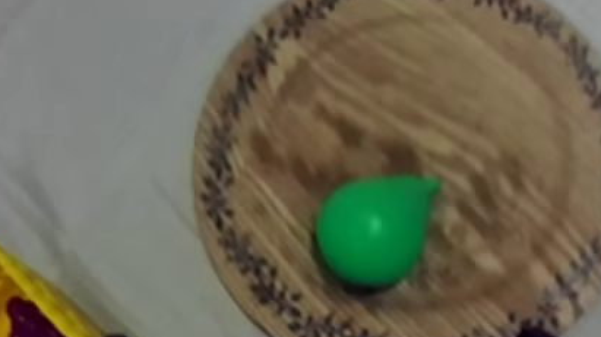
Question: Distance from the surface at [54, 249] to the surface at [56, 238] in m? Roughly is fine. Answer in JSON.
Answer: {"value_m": 0.01}

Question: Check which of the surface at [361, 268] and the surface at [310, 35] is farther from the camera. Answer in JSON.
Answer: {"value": "surface at [310, 35]"}

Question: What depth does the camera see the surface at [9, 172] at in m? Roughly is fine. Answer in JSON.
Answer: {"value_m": 0.47}

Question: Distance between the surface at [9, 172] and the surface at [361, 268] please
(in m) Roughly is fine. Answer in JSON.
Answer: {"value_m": 0.33}

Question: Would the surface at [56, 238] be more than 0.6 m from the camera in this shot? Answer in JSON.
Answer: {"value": false}

